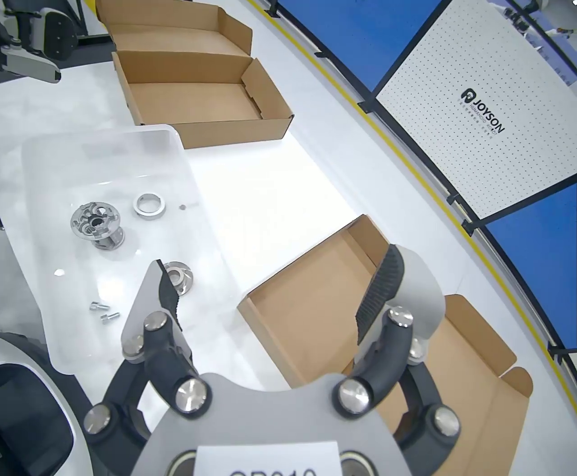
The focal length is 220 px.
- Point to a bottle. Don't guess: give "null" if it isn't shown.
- null
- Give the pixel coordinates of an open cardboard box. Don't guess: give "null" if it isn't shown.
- [198, 99]
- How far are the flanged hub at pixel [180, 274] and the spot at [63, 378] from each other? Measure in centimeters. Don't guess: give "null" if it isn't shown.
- Around 39.9 centimetres.
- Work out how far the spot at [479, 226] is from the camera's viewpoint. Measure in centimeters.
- Around 147.0 centimetres.
